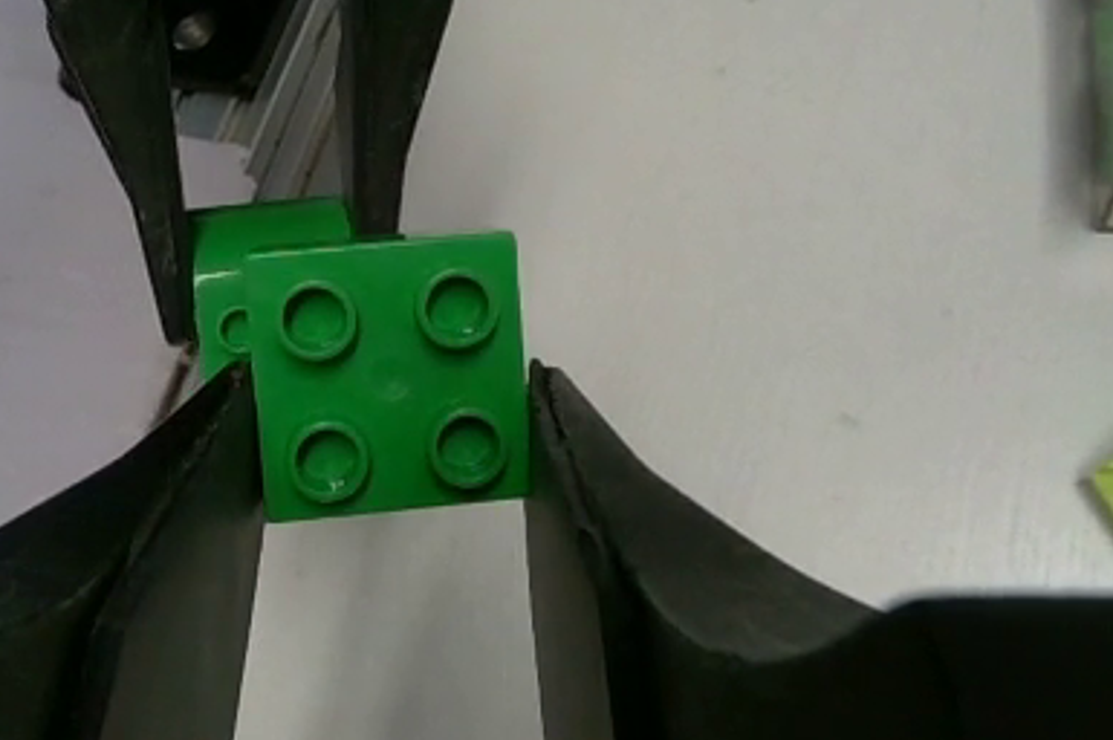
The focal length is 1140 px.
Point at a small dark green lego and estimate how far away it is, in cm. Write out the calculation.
Position in the image: (385, 351)
Edges: (378, 241), (402, 508)
Apparent size = √((402 - 378)² + (508 - 241)²) = 268 px
Real size ≈ 3.2 cm
Depth = focal length · real size / apparent size = 1140 · 3.2 / 268 = 13.6 cm
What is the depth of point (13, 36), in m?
0.55
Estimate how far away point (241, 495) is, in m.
0.12
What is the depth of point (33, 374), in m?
0.46
